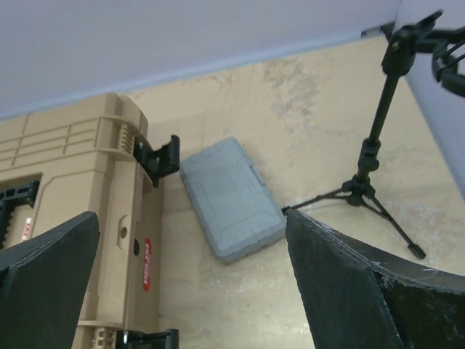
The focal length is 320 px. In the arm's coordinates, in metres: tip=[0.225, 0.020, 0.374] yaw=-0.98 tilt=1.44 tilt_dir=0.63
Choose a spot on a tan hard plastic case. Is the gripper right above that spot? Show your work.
Tan hard plastic case: pixel (63, 147)
Where the gripper would land: (270, 345)
Gap right in the picture ~ -0.213 m
Gap up in the picture ~ 0.212 m
Picture right, in the arm's axes = (cos(yaw), sin(yaw)) = (cos(-0.98), sin(-0.98)) = (0.557, -0.830)
Picture up, in the arm's axes = (-sin(yaw), cos(yaw)) = (0.830, 0.557)
Move = gap right * picture right + gap up * picture up = -0.213 * (0.557, -0.830) + 0.212 * (0.830, 0.557) = (0.057, 0.295) m
New position = tip + move = (0.225, 0.020) + (0.057, 0.295) = (0.282, 0.315) m
Length of the move = sqrt(0.057**2 + 0.295**2) = 0.300 m
Lined up (within 0.02 m)? 0.300 >= 0.02, so no
